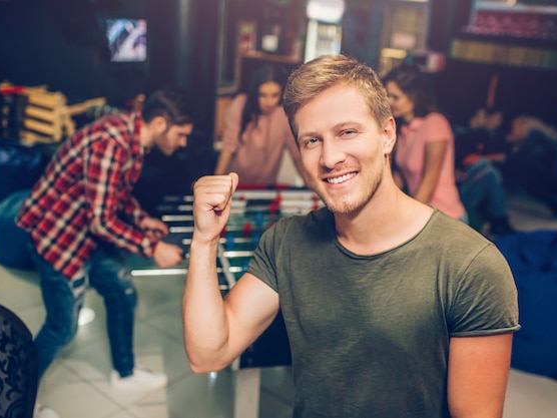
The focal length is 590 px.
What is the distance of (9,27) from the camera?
7758 mm

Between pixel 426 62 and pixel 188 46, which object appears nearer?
pixel 188 46

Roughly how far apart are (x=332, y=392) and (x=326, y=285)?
268 millimetres

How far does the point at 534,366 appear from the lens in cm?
313

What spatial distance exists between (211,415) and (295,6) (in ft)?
27.9

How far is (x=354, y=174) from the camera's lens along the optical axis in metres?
1.46

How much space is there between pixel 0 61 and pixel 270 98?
214 inches

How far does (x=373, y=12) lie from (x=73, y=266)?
831 centimetres

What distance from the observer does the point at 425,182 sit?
10.7 ft

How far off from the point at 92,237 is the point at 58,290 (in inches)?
11.5

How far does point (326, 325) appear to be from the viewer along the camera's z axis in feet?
4.83

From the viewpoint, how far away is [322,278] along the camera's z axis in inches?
59.1

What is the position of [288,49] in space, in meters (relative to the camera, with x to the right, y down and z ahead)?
(0.17, -2.80, 10.30)

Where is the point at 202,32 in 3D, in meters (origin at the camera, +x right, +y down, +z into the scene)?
(-0.55, -1.29, 4.27)

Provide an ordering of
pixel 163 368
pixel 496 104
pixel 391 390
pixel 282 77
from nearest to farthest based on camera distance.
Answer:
1. pixel 391 390
2. pixel 163 368
3. pixel 282 77
4. pixel 496 104

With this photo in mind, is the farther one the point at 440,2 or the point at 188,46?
the point at 440,2

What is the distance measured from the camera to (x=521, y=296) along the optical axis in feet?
10.4

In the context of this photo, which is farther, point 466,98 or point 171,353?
point 466,98

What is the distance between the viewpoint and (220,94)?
30.1ft

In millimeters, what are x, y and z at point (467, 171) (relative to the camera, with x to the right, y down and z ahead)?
(1947, -382, 6067)

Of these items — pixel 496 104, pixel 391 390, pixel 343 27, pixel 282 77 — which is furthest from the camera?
pixel 496 104

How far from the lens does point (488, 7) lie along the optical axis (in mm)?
9989

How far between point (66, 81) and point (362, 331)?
791 centimetres
